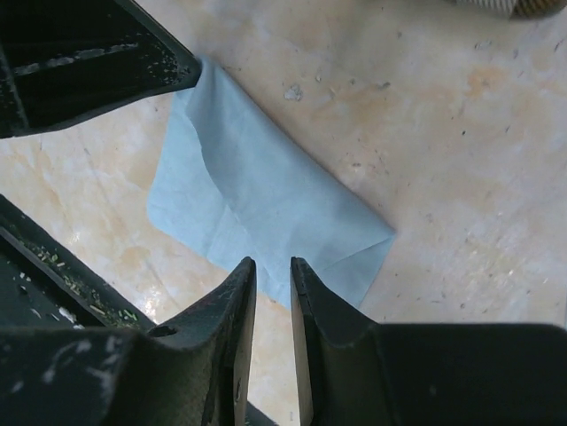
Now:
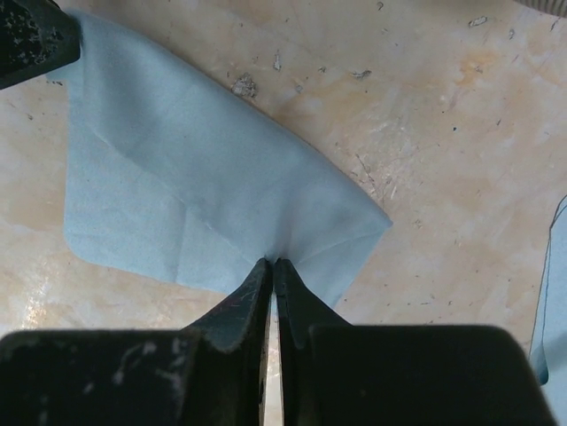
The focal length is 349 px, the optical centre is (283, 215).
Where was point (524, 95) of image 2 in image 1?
[531, 106]
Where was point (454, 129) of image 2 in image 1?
[463, 133]
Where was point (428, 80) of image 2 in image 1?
[438, 91]
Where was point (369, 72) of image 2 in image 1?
[389, 84]
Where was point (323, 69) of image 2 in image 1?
[352, 81]
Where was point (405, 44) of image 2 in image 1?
[419, 63]
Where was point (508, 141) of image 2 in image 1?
[518, 147]
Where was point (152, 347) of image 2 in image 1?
on the gripper
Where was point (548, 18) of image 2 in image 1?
[551, 40]
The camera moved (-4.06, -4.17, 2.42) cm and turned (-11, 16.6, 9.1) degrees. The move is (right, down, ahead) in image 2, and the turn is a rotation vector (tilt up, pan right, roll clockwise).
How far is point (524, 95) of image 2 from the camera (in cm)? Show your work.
Same point in image 1: (531, 106)
Lens distortion: small
With the camera's turn undone = (531, 106) rotated by (11, -16.6, -9.1) degrees = (393, 19)
Shift in x = 393 - 524 = -131 px
Pixels from centre = 393 - 283 = 110 px
Depth = (focal length · move right - pixels from centre · move ahead) / shift = (349 · (-4.06) - 110 · 2.42) / (-131) = (-1416.94 - 266.2) / (-131) = -1683.14 / (-131) = 12.8 cm
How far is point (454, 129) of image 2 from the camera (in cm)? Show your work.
Same point in image 1: (463, 133)
Lens distortion: small
With the camera's turn undone = (463, 133) rotated by (11, -16.6, -9.1) degrees = (337, 50)
Shift in x = 337 - 454 = -117 px
Pixels from centre = 337 - 283 = 54 px
Depth = (focal length · move right - pixels from centre · move ahead) / shift = (349 · (-4.06) - 54 · 2.42) / (-117) = (-1416.94 - 130.68) / (-117) = -1547.62 / (-117) = 13.2 cm
